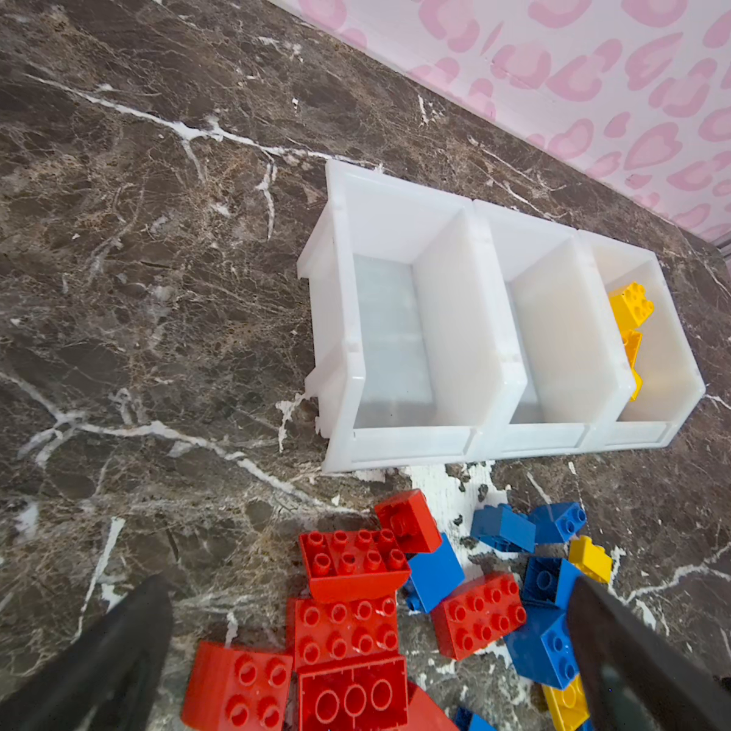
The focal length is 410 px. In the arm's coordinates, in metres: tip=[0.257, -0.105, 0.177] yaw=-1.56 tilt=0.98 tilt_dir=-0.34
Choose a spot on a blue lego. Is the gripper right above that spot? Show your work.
Blue lego: at (504, 529)
Going straight down, the gripper lands at: (232, 576)
Gap right in the image ≈ 0.176 m
Gap up in the image ≈ 0.026 m
Image right, in the arm's axes = (cos(yaw), sin(yaw)) = (cos(-1.56), sin(-1.56)) = (0.011, -1.000)
Image up, in the arm's axes = (-sin(yaw), cos(yaw)) = (1.000, 0.011)
Move = gap right · image right + gap up · image up = 0.176 · (0.011, -1.000) + 0.026 · (1.000, 0.011) = (0.028, -0.176) m
Target = tip + move = (0.257, -0.105) + (0.028, -0.176) = (0.285, -0.281) m
Length of the move = √(0.028² + (-0.176)²) = 0.178 m
Lined up (within 0.02 m)? 0.178 ≥ 0.02, so no
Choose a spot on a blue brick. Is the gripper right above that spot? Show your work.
Blue brick: at (540, 643)
Going straight down, the gripper lands at: (232, 576)
Gap right in the image ≈ 0.197 m
Gap up in the image ≈ -0.040 m
Image right, in the arm's axes = (cos(yaw), sin(yaw)) = (cos(-1.56), sin(-1.56)) = (0.011, -1.000)
Image up, in the arm's axes = (-sin(yaw), cos(yaw)) = (1.000, 0.011)
Move = gap right · image right + gap up · image up = 0.197 · (0.011, -1.000) + (-0.040) · (1.000, 0.011) = (-0.038, -0.197) m
Target = tip + move = (0.257, -0.105) + (-0.038, -0.197) = (0.219, -0.302) m
Length of the move = √((-0.038)² + (-0.197)²) = 0.201 m
Lined up (within 0.02 m)? 0.201 ≥ 0.02, so no
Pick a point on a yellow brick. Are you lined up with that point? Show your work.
Yellow brick: at (589, 557)
Going straight down, the gripper lands at: (232, 576)
Gap right in the image ≈ 0.279 m
Gap up in the image ≈ 0.009 m
Image right, in the arm's axes = (cos(yaw), sin(yaw)) = (cos(-1.56), sin(-1.56)) = (0.011, -1.000)
Image up, in the arm's axes = (-sin(yaw), cos(yaw)) = (1.000, 0.011)
Move = gap right · image right + gap up · image up = 0.279 · (0.011, -1.000) + 0.009 · (1.000, 0.011) = (0.012, -0.279) m
Target = tip + move = (0.257, -0.105) + (0.012, -0.279) = (0.269, -0.384) m
Length of the move = √(0.012² + (-0.279)²) = 0.279 m
Lined up (within 0.02 m)? 0.279 ≥ 0.02, so no
